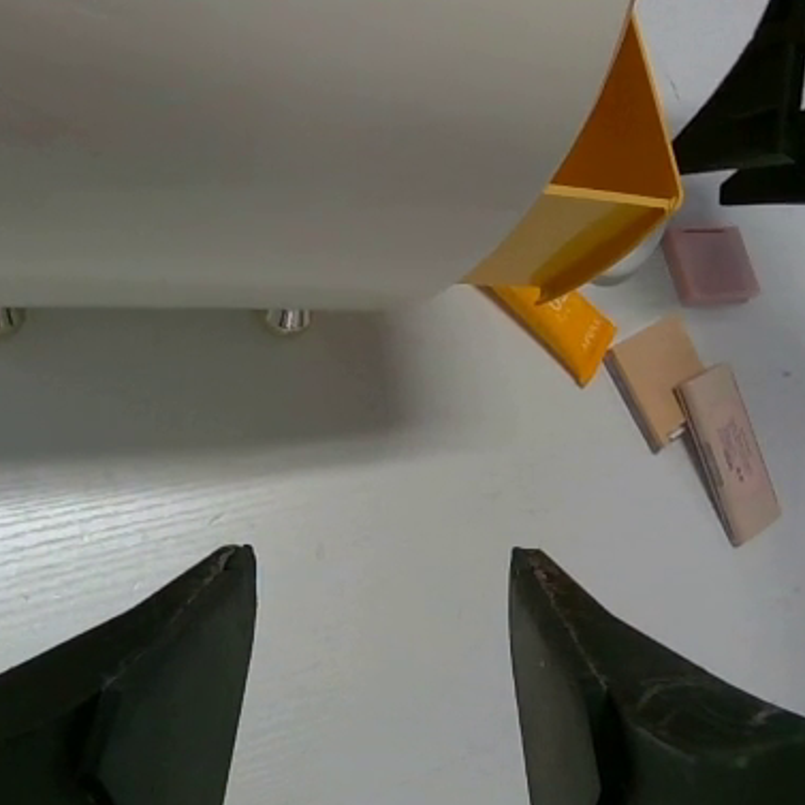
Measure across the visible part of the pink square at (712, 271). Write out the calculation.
Actual size: about 5.4 cm
Edges: (698, 228), (723, 303)
Apparent size = sqrt((723 - 698)^2 + (303 - 228)^2) = 79 px
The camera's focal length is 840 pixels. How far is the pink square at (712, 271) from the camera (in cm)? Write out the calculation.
Depth = focal length * actual size / apparent size = 840 * 5.4 / 79 = 57.4 cm
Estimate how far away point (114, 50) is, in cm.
16.7
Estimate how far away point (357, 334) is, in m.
0.416
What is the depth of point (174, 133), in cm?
18.8
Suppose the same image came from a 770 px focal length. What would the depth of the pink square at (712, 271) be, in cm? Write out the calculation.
Depth = focal length * actual size / apparent size = 770 * 5.4 / 79 = 52.6 cm
